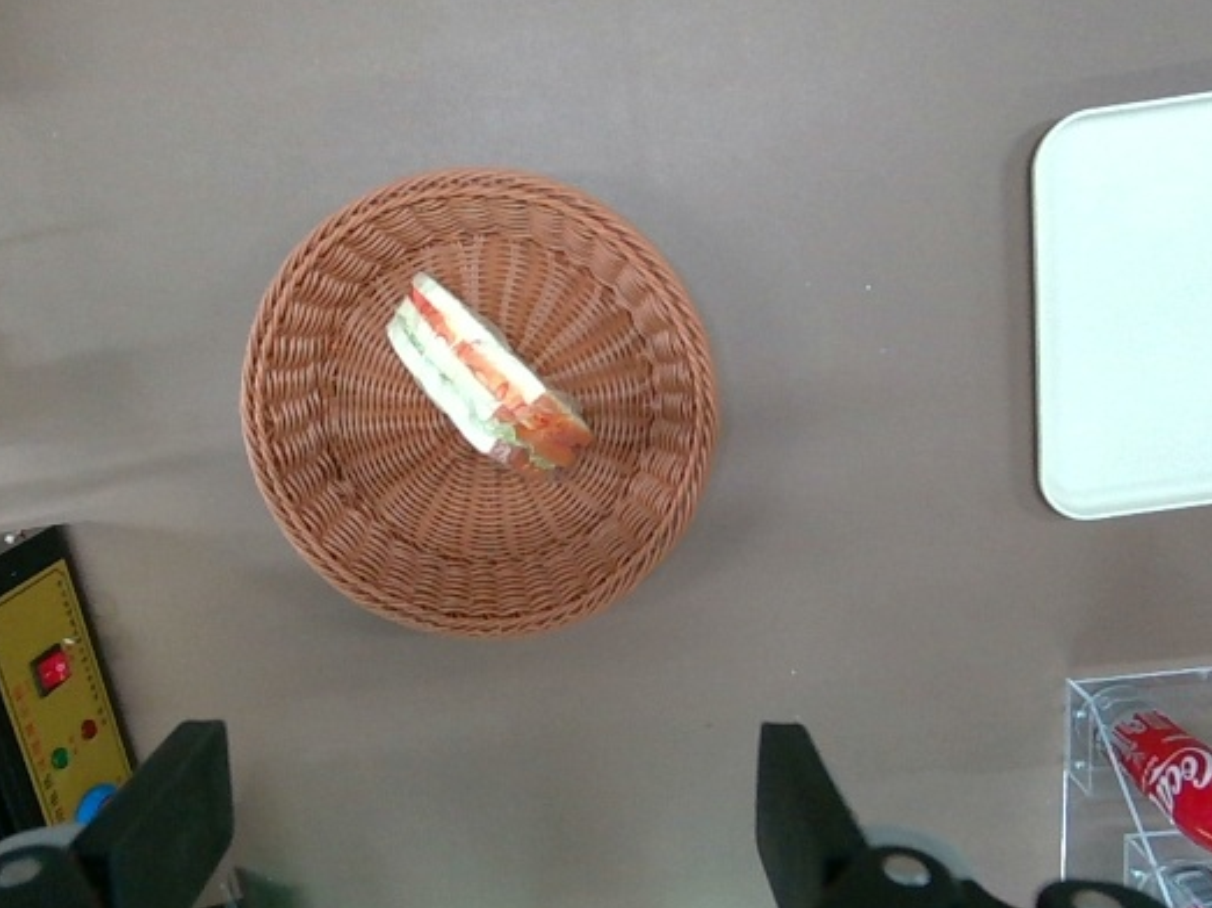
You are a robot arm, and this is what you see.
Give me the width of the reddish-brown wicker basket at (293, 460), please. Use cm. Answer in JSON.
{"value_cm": 29.1}
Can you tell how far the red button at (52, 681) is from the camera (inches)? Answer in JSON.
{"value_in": 23.2}
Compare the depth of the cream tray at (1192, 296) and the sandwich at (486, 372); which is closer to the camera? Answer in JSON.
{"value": "sandwich"}
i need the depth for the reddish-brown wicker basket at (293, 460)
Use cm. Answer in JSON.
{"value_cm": 58.3}
